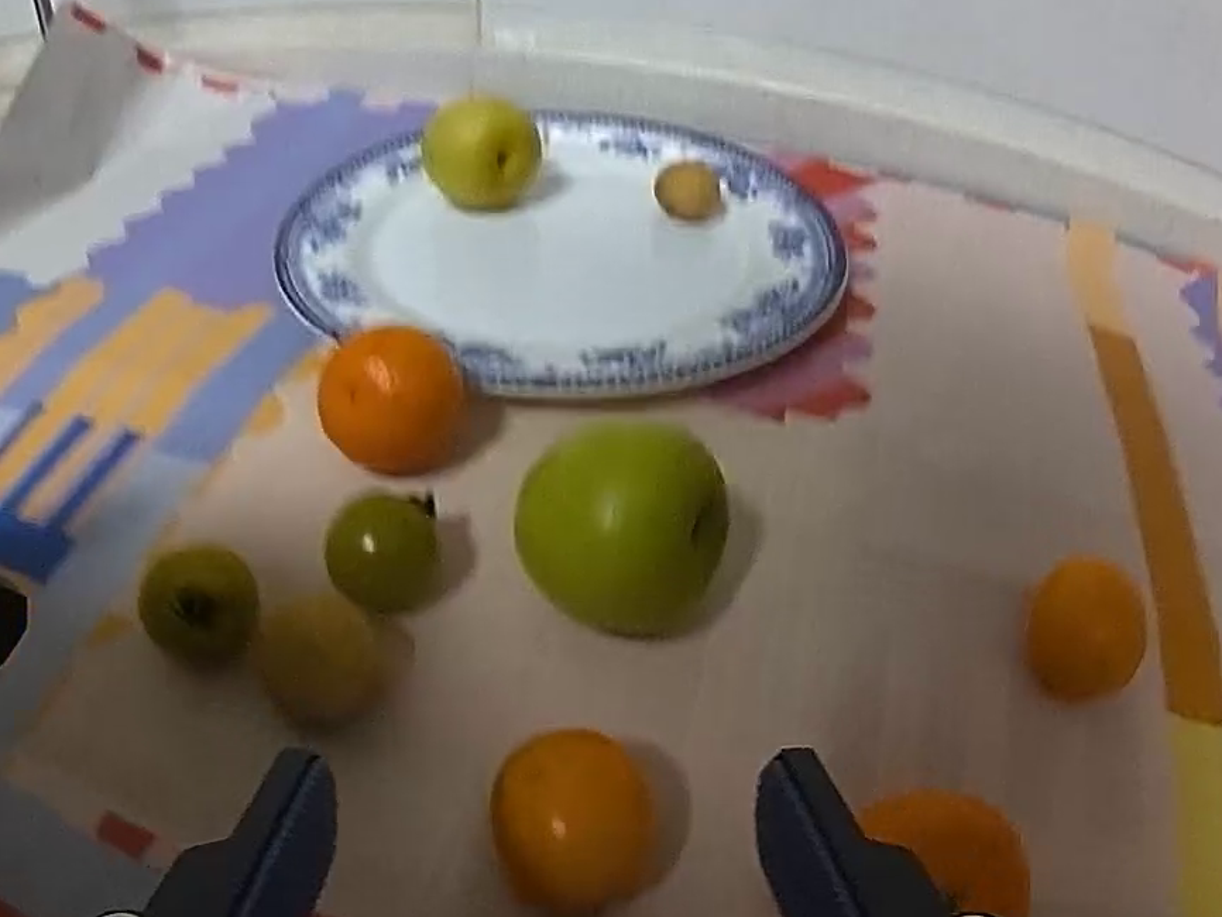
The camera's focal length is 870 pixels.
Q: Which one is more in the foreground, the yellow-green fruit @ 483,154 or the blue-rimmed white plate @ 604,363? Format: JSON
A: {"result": "blue-rimmed white plate"}
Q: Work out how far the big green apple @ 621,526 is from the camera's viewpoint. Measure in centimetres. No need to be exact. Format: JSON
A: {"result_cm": 18}
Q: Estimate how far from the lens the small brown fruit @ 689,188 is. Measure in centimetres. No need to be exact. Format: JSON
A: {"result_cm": 33}
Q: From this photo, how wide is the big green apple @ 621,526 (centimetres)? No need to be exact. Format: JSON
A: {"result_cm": 5}
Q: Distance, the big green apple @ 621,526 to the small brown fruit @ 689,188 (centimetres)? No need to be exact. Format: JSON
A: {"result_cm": 21}
